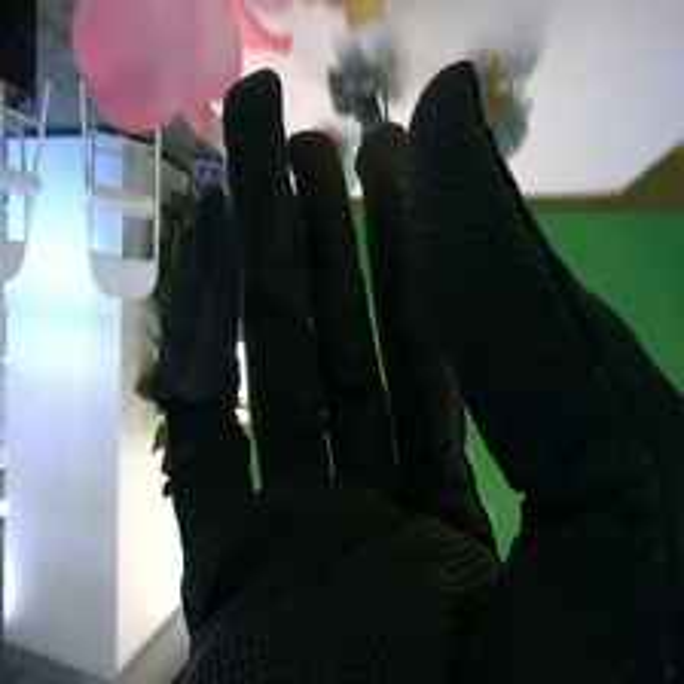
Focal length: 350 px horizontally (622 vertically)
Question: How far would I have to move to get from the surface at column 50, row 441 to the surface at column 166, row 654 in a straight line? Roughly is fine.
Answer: roughly 133 cm

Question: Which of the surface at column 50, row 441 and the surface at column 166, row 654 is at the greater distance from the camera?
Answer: the surface at column 166, row 654

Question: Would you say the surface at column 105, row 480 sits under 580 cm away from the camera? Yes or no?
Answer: yes

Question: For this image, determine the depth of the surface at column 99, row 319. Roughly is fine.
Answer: roughly 245 cm

